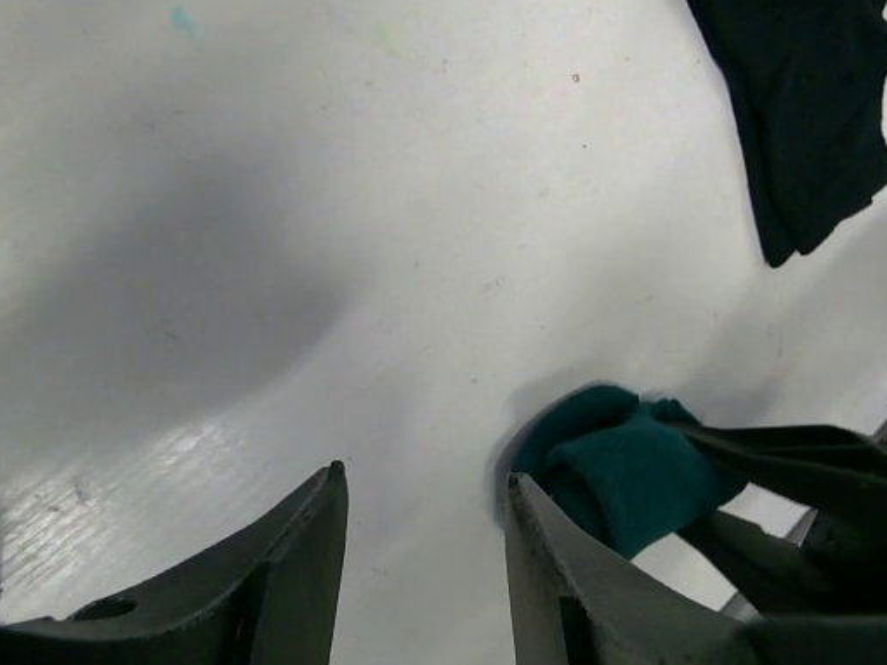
Looking down the gripper's axis, how far ahead of the tips is the black sock (inches)? Approximately 8.3 inches.
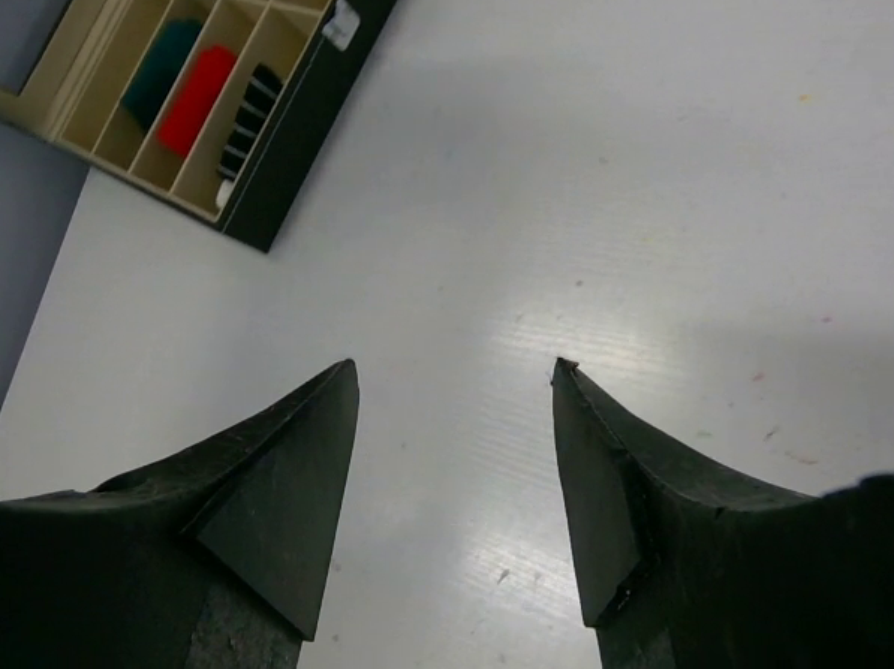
Looking down the gripper's axis, how far ahead of the tips is the red roll (inches)? Approximately 12.3 inches.
